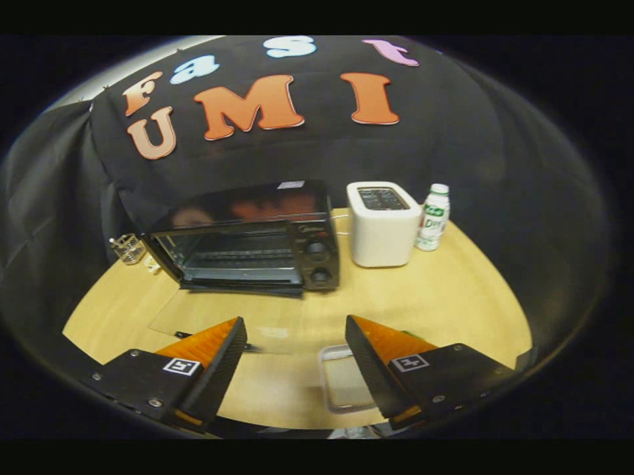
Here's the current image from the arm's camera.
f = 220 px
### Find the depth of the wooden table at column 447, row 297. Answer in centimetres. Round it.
Close to 35 cm.

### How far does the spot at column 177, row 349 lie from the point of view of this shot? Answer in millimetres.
81 mm or so.

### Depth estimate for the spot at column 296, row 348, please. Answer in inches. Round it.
It's roughly 12 in from the lens.

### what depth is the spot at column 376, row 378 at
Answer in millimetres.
78 mm from the camera.

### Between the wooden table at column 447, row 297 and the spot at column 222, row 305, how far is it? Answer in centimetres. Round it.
It comes to 45 cm.

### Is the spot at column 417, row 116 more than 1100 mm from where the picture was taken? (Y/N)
N

